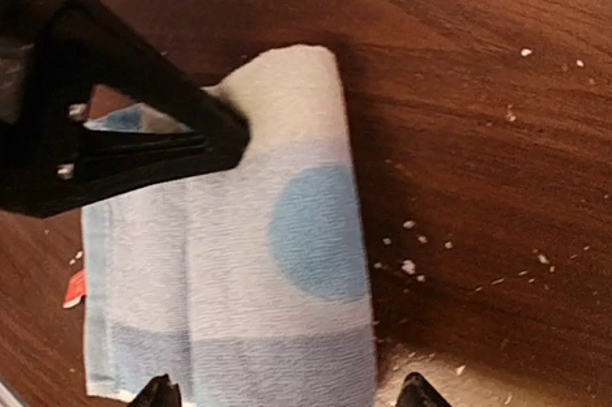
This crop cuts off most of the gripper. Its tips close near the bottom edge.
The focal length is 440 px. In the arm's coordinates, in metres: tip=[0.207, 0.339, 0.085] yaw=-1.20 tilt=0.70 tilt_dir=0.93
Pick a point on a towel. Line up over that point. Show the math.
Towel: pixel (227, 281)
Where the gripper would land: (336, 357)
Offset right in the picture: about -0.038 m
Offset up in the picture: about 0.022 m
Picture right, in the arm's axes = (cos(yaw), sin(yaw)) = (cos(-1.20), sin(-1.20)) = (0.362, -0.932)
Picture up, in the arm's axes = (-sin(yaw), cos(yaw)) = (0.932, 0.362)
Move = offset right * picture right + offset up * picture up = -0.038 * (0.362, -0.932) + 0.022 * (0.932, 0.362) = (0.007, 0.043) m
New position = tip + move = (0.207, 0.339) + (0.007, 0.043) = (0.214, 0.382) m
Distance to move = sqrt(0.007^2 + 0.043^2) = 0.044 m
Lined up already (within 0.02 m)? 0.044 >= 0.02, so no
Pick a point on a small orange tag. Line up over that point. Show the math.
Small orange tag: pixel (71, 295)
Where the gripper would land: (336, 357)
Offset right in the picture: about -0.161 m
Offset up in the picture: about 0.003 m
Picture right, in the arm's axes = (cos(yaw), sin(yaw)) = (cos(-1.20), sin(-1.20)) = (0.362, -0.932)
Picture up, in the arm's axes = (-sin(yaw), cos(yaw)) = (0.932, 0.362)
Move = offset right * picture right + offset up * picture up = -0.161 * (0.362, -0.932) + 0.003 * (0.932, 0.362) = (-0.055, 0.151) m
New position = tip + move = (0.207, 0.339) + (-0.055, 0.151) = (0.152, 0.490) m
Distance to move = sqrt((-0.055)^2 + 0.151^2) = 0.161 m
Lined up already (within 0.02 m)? 0.161 >= 0.02, so no
